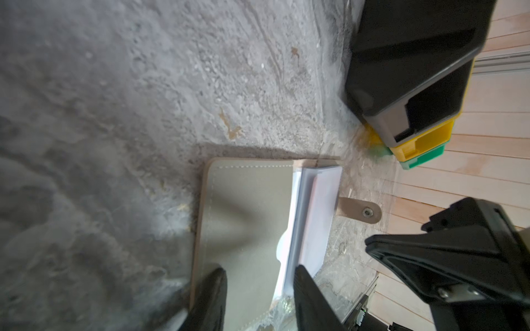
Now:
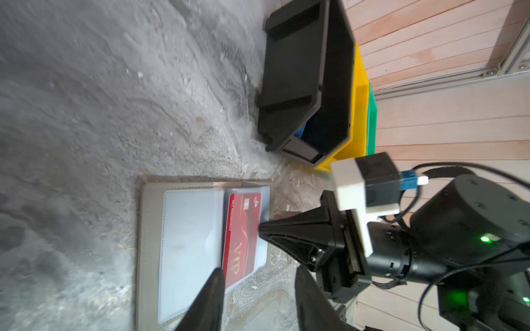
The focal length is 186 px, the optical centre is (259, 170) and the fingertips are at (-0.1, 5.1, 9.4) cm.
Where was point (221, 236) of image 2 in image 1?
[294, 225]
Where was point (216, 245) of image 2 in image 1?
[287, 236]
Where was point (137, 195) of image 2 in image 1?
[212, 159]
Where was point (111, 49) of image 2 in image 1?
out of view
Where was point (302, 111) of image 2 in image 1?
[447, 57]
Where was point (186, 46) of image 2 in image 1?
out of view
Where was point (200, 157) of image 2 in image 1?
[288, 111]
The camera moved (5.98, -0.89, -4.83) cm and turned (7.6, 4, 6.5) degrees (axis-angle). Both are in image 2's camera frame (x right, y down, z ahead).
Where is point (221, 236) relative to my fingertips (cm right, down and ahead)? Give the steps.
In image 1: (294, 225)
Lens distortion: small
Corrected for the turn = (294, 225) rotated by (-7.6, -4, -6.5) degrees = (290, 248)
Shift in x = 290 - 221 = 69 px
Pixels from centre = 290 - 259 = 31 px
Depth = (focal length * move right - pixels from centre * move ahead) / shift = (186 * 5.98 - 31 * (-4.83)) / 69 = (1112.28 - (-149.73)) / 69 = 1262.01 / 69 = 18.3 cm
Right of the camera: about -3.7 cm
Down from the camera: about 6.0 cm
Offset = (right, down, depth) - fingertips = (-3.7, 6.0, 18.3) - (-0.1, 5.1, 9.4) = (-3.6, 0.9, 8.9) cm
Between the fingers? no
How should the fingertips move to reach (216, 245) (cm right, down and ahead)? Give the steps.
In image 1: (287, 236)
Lens distortion: small
Corrected for the turn = (287, 236) rotated by (-7.6, -4, -6.5) degrees = (284, 261)
Shift in x = 284 - 216 = 68 px
Pixels from centre = 284 - 259 = 25 px
Depth = (focal length * move right - pixels from centre * move ahead) / shift = (186 * 5.98 - 25 * (-4.83)) / 68 = (1112.28 - (-120.75)) / 68 = 1233.03 / 68 = 18.1 cm
Right of the camera: about -4.1 cm
Down from the camera: about 6.8 cm
Offset = (right, down, depth) - fingertips = (-4.1, 6.8, 18.1) - (-0.1, 5.1, 9.4) = (-4.0, 1.7, 8.7) cm
Between the fingers? no
